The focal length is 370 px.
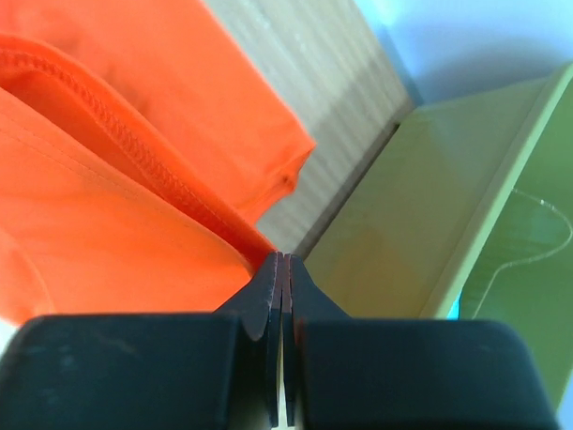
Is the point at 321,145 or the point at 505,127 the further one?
the point at 321,145

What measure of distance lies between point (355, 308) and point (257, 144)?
0.155 meters

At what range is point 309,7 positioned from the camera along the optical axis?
0.330 metres

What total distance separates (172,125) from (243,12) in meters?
0.110

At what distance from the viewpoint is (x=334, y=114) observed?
362 mm

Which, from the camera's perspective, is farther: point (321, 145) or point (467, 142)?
point (321, 145)

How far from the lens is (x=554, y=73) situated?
0.940ft

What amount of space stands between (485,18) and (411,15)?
0.240 ft

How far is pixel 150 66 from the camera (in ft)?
0.835

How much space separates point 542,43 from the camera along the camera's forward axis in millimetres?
333

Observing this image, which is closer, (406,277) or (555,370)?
(406,277)

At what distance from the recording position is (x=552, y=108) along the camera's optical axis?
0.263 meters

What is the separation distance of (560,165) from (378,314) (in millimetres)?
321

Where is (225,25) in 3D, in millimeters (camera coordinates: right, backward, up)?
(-47, -284, 146)

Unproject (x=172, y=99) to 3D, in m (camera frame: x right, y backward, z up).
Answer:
(-0.083, -0.266, 0.084)

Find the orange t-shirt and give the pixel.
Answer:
[100, 161]

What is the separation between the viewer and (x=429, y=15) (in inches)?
14.66

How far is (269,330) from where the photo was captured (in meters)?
0.073
